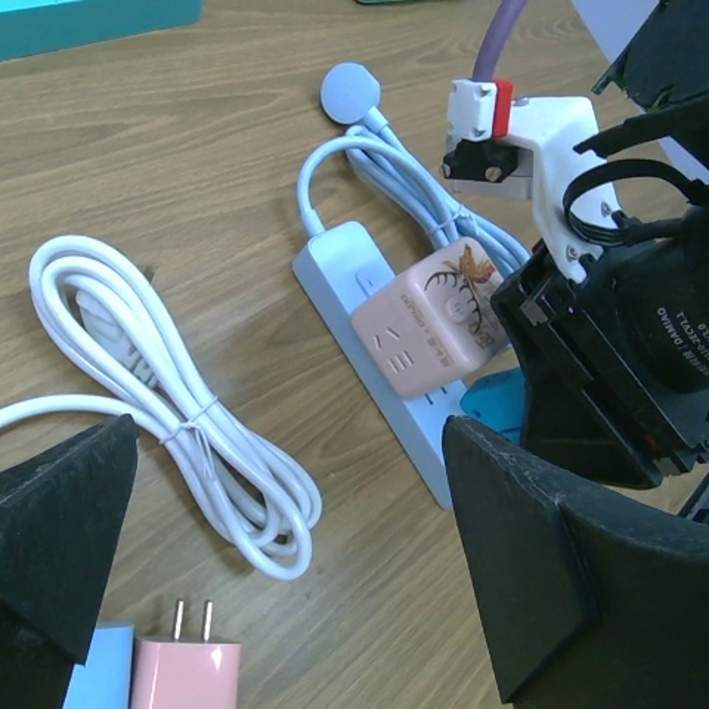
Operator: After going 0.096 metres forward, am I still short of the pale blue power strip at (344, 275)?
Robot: Yes
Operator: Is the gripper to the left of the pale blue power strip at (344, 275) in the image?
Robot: Yes
